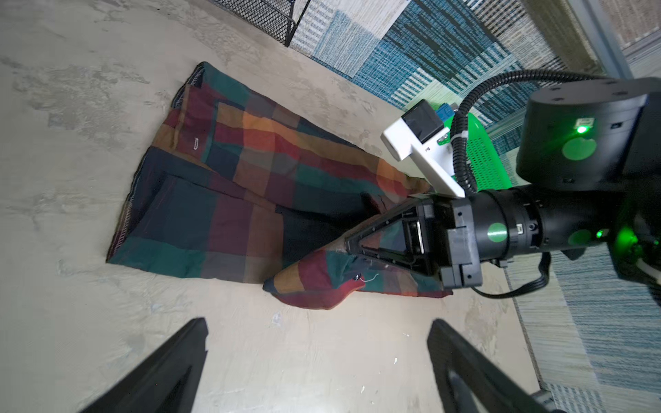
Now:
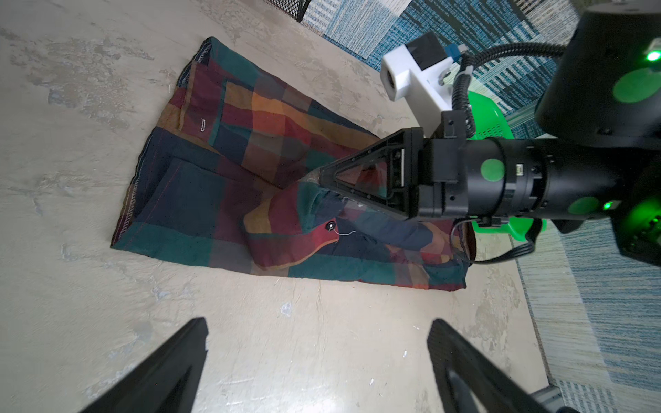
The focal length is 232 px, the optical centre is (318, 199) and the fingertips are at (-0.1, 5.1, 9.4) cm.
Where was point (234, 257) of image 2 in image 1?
[226, 268]
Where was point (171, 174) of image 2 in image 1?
[165, 190]
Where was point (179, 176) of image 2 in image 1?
[173, 192]
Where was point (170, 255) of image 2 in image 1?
[163, 268]
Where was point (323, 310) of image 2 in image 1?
[314, 319]
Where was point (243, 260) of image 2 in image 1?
[236, 271]
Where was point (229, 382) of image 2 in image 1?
[221, 393]
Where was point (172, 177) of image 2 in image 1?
[166, 193]
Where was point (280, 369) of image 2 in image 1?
[271, 378]
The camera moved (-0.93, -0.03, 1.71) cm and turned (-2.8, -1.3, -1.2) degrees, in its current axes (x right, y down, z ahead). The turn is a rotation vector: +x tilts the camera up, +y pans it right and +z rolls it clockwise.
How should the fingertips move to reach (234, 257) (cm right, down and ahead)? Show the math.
Match in image 1: (226, 268)
Lens distortion: small
Without the rotation = (226, 268) rotated by (2.8, 1.3, 1.2) degrees = (232, 253)
Shift in y = 253 - 257 = -4 px, too small to triangulate
Estimated depth ≈ 28.8 cm
Right of the camera ≈ -10.3 cm
Down from the camera ≈ 6.7 cm
From the fingertips = (right, down, depth) - fingertips = (-10.3, 6.7, 28.8) - (-0.1, 5.1, 9.4) = (-10.2, 1.6, 19.4) cm
Between the fingers? no
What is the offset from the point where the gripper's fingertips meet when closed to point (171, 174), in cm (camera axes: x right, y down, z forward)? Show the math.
Match in image 1: (165, 190)
Lens distortion: small
Without the rotation = (165, 190) rotated by (2.8, 1.3, 1.2) degrees = (172, 176)
Shift in y = 176 - 174 = 2 px, too small to triangulate
Estimated depth ≈ 27.5 cm
Right of the camera ≈ -17.4 cm
Down from the camera ≈ -2.8 cm
From the fingertips = (right, down, depth) - fingertips = (-17.4, -2.8, 27.5) - (-0.1, 5.1, 9.4) = (-17.3, -7.9, 18.1) cm
Between the fingers? no
